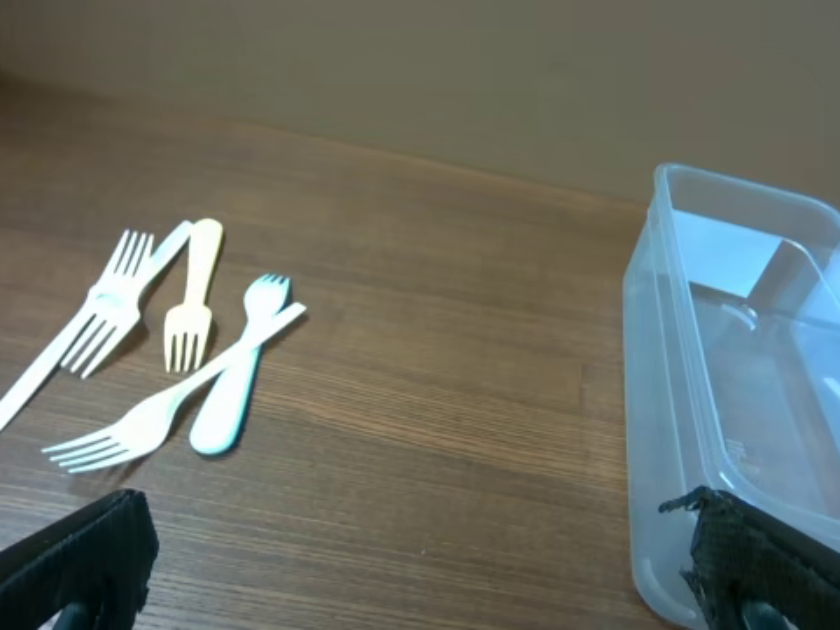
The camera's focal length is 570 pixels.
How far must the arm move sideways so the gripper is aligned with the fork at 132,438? Just about 14.5 cm left.
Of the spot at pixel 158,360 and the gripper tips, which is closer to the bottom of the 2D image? The gripper tips are closer to the bottom edge than the spot at pixel 158,360.
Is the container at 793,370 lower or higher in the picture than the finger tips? In the picture, the container at 793,370 appears higher than the finger tips.
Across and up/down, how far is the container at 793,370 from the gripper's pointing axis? Shift 26.7 cm right and 14.3 cm down.
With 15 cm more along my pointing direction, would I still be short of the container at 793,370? Yes
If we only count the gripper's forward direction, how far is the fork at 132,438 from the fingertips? Around 15.3 cm to go.
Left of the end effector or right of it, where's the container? Should be right.
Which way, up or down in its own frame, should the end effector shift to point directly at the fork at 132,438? The gripper should go down.
